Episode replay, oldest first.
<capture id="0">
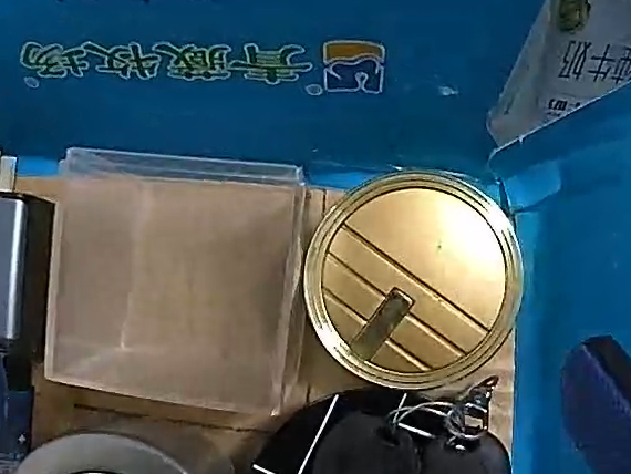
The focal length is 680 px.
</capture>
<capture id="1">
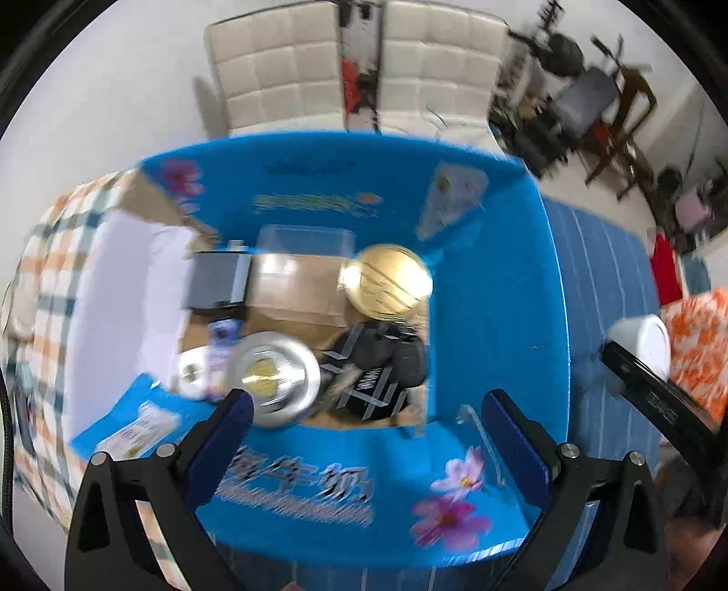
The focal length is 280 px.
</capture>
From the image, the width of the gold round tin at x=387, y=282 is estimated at 0.066 metres.
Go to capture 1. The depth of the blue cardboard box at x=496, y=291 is 0.179 metres.
